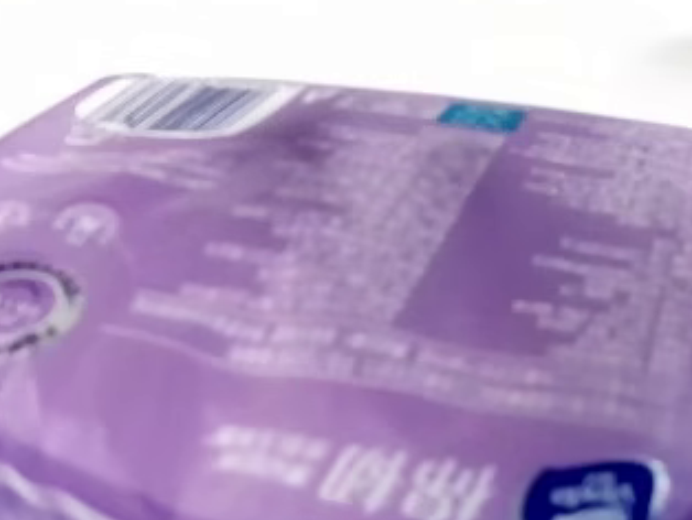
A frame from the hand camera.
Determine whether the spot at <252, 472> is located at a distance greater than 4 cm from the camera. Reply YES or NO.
YES.

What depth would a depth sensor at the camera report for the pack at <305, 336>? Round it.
Maybe 11 cm.

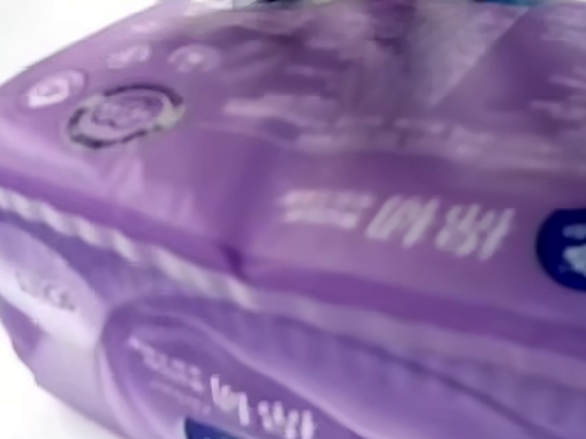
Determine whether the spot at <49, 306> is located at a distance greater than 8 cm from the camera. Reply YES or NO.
YES.

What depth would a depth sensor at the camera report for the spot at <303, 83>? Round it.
Maybe 12 cm.

